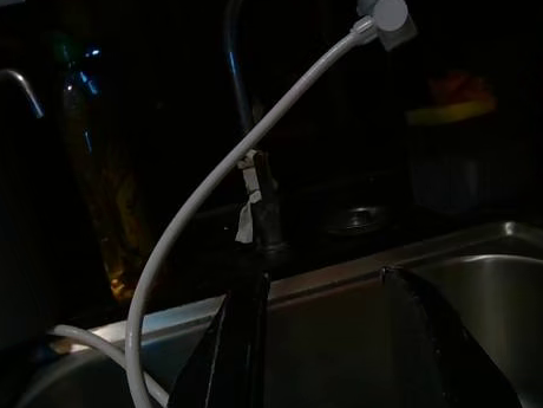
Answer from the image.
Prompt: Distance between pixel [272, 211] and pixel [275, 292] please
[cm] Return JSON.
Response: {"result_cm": 8.8}

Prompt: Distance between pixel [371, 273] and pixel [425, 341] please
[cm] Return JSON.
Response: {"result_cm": 43.1}

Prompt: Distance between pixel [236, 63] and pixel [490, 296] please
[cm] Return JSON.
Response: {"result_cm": 35.5}

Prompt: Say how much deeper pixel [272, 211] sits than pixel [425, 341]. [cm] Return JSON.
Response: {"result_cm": 43.8}

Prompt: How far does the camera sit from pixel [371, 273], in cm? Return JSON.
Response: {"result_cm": 49.8}

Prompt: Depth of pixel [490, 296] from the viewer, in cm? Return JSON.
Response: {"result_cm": 48.1}

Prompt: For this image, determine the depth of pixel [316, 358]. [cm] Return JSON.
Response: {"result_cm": 48.4}

